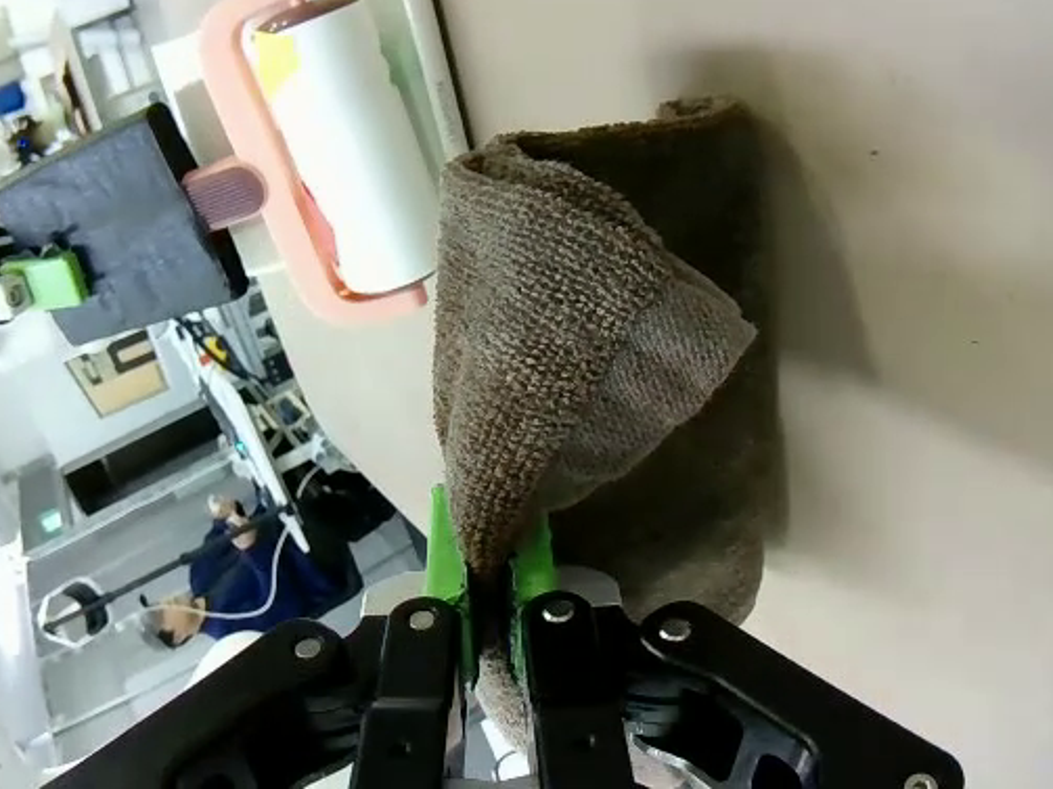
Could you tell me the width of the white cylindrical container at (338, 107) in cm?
4.5 centimetres
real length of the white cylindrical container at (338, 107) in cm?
11.3 centimetres
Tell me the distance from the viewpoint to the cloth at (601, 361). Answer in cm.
11.3 centimetres
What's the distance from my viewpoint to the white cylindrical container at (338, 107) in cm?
25.9 centimetres
